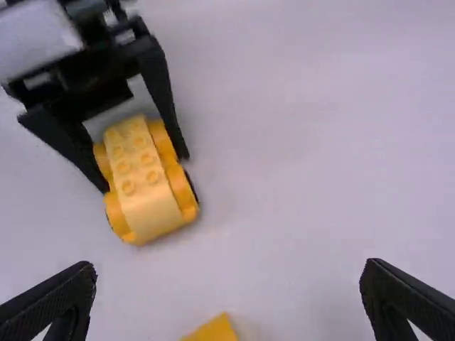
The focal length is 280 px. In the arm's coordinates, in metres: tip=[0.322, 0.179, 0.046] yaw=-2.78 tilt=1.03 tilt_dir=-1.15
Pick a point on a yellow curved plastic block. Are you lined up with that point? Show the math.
Yellow curved plastic block: at (151, 202)
Where the gripper would land if it went straight down: (245, 308)
Error right in the picture: about -0.053 m
Error up in the picture: about 0.055 m
Picture right, in the arm's axes = (cos(yaw), sin(yaw)) = (cos(-2.78), sin(-2.78)) = (-0.935, -0.354)
Picture up, in the arm's axes = (-sin(yaw), cos(yaw)) = (0.354, -0.935)
Move = error right * picture right + error up * picture up = -0.053 * (-0.935, -0.354) + 0.055 * (0.354, -0.935) = (0.069, -0.033) m
Goal = tip + move = (0.322, 0.179) + (0.069, -0.033) = (0.391, 0.146) m
Distance to move = sqrt(0.069^2 + (-0.033)^2) = 0.076 m
Lined up (within 0.02 m)? 0.076 >= 0.02, so no
